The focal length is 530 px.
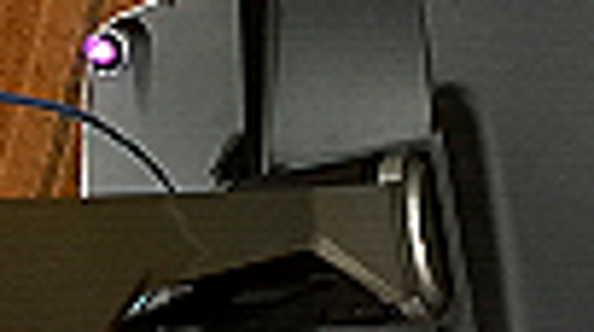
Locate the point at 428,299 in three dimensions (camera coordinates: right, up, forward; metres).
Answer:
(0.087, -0.089, 0.345)

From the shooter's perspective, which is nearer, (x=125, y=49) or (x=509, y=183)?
(x=509, y=183)

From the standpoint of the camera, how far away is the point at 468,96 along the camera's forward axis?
15.94 inches

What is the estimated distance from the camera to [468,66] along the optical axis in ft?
1.344

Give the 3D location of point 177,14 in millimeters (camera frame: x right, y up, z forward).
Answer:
(-131, 170, 600)

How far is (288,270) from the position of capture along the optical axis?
0.305 meters

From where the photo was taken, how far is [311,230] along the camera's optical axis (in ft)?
0.915

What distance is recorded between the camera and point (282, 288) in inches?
12.34

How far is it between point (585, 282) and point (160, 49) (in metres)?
0.483

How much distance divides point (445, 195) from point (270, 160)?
229 mm

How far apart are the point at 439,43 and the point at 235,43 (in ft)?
0.731

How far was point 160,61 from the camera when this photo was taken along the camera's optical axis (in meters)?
0.601

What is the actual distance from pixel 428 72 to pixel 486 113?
0.235 feet

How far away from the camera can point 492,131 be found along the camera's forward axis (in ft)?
1.285

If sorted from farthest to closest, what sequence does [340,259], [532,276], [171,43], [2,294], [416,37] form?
[171,43], [416,37], [532,276], [340,259], [2,294]

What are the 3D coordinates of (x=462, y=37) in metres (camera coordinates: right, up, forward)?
(0.136, 0.105, 0.416)

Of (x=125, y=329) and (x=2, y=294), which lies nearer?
(x=2, y=294)

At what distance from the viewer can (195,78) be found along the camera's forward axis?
1.874 feet

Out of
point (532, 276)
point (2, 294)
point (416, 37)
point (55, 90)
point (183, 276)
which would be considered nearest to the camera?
point (2, 294)

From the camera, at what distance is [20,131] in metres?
1.124

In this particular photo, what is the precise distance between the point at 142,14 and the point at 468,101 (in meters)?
0.402

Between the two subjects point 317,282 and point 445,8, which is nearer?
point 317,282

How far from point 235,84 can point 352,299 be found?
0.965ft
